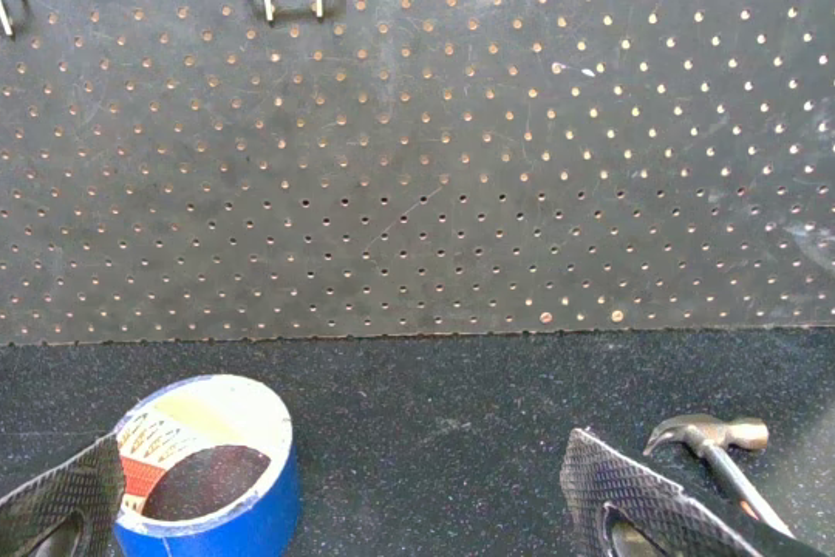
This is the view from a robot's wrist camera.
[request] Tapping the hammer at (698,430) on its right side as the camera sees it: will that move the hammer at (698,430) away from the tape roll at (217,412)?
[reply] no
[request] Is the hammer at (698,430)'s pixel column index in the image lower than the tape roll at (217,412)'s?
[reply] no
